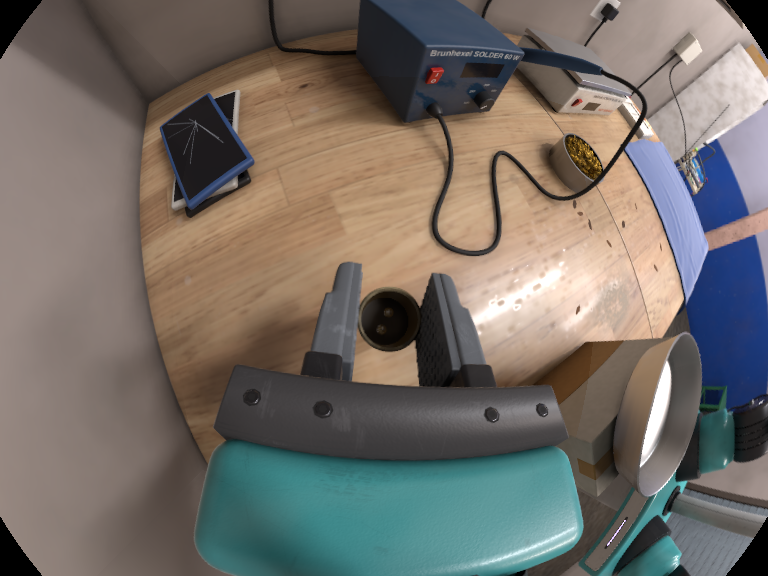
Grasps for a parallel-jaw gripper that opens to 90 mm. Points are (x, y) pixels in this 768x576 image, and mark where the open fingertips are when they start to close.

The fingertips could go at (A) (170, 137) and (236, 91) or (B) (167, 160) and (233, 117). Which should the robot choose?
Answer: B

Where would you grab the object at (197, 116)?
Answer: [[170, 178], [244, 126]]

